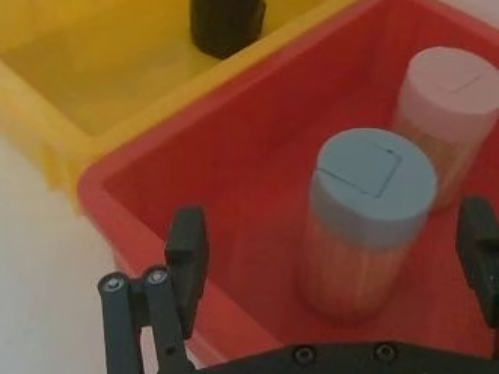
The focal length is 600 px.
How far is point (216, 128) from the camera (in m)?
0.279
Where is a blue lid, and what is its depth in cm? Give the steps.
Position in the image: (374, 181)
Edges: (316, 169), (430, 207)
Size in the image = sqrt((430 - 316)**2 + (207 - 169)**2) = 120 px
Actual size ~ 4.6 cm
Depth = focal length * actual size / size in the image = 600 * 4.6 / 120 = 23.0 cm
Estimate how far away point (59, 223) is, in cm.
29.6
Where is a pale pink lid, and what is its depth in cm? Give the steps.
Position in the image: (454, 92)
Edges: (408, 74), (498, 115)
Size in the image = sqrt((498 - 408)**2 + (115 - 74)**2) = 99 px
Actual size ~ 4.6 cm
Depth = focal length * actual size / size in the image = 600 * 4.6 / 99 = 27.9 cm
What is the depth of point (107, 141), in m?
0.248
